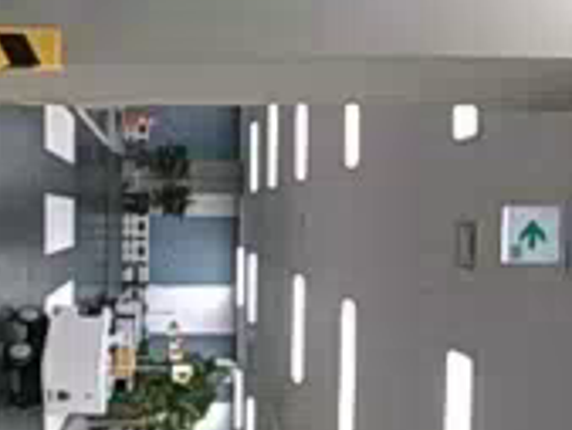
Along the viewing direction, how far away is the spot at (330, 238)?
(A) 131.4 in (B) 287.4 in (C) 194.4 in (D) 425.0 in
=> B
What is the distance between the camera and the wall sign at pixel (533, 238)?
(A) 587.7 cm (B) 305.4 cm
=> B
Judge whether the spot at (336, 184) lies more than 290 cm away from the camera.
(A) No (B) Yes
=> B
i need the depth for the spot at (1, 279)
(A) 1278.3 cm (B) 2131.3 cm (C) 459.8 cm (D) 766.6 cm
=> C
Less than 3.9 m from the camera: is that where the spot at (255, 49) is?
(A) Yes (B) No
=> A
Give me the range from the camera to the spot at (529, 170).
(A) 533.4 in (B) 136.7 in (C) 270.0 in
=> B
